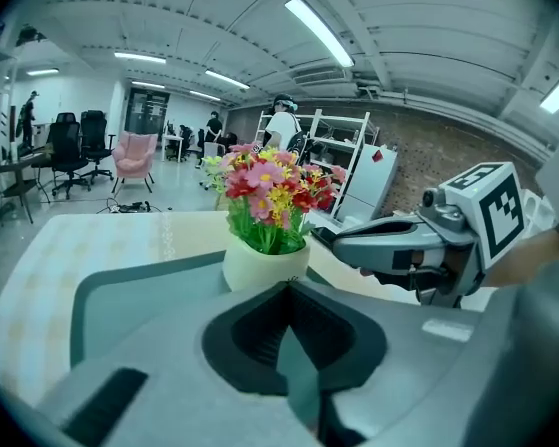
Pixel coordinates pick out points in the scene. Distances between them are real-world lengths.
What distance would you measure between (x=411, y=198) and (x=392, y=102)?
169.2 cm

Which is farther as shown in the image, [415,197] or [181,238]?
[415,197]

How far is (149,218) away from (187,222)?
89 mm

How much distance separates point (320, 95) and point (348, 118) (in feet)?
4.634

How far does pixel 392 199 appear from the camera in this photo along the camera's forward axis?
89.06 inches

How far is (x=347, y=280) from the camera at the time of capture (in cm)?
28.7

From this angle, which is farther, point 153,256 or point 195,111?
point 195,111

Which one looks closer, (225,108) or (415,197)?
(415,197)

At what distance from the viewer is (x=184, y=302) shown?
164mm

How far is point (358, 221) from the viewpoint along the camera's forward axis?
7.035 ft

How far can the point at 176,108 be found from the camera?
152.39 inches

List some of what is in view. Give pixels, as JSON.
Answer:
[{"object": "pot", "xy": [266, 264]}]

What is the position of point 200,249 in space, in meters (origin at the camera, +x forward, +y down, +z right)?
(0.252, 0.047, -0.140)

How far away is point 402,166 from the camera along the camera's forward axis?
2042 mm

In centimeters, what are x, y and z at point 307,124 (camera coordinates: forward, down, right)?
(299.0, -225.0, 62.7)

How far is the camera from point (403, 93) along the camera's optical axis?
4.683 feet

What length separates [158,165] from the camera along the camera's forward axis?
3.113 meters

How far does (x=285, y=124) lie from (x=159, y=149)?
5.768m
